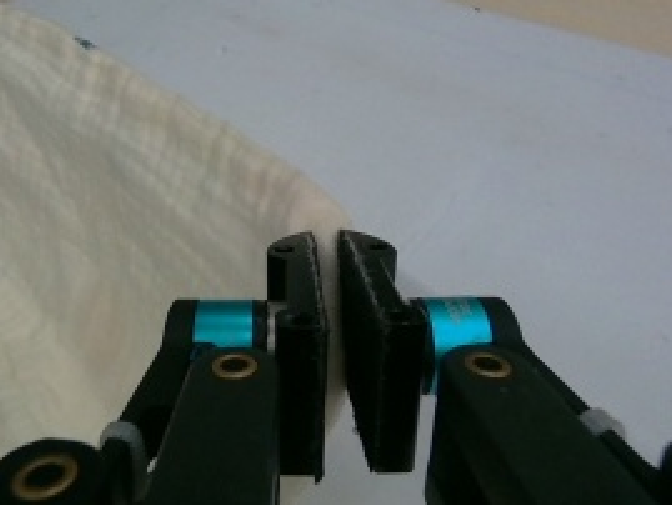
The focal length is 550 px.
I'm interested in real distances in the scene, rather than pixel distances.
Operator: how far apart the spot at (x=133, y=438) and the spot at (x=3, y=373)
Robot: 208mm.
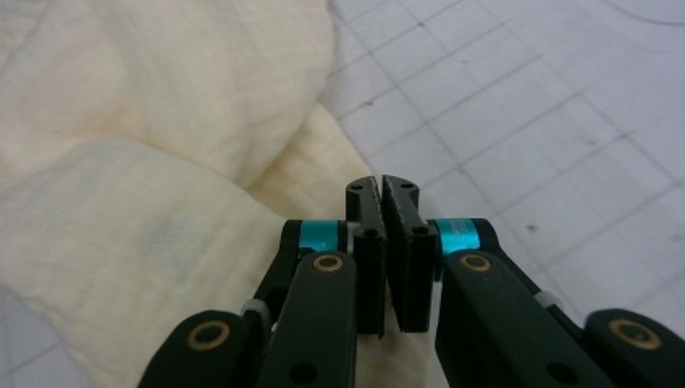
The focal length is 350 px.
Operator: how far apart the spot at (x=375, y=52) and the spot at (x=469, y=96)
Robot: 41mm.
